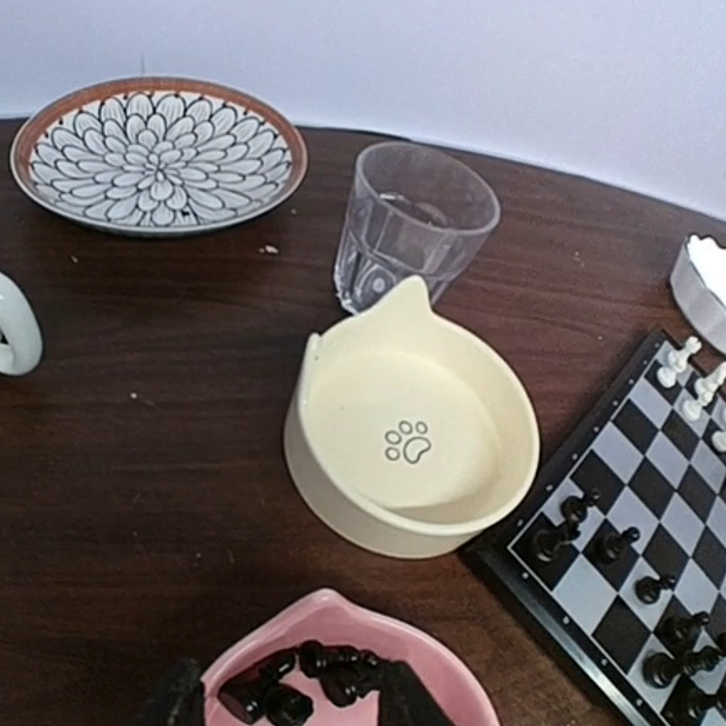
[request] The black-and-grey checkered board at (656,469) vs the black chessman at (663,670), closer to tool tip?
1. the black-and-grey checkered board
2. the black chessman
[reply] 2.
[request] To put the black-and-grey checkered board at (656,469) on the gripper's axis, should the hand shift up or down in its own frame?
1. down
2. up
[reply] 1.
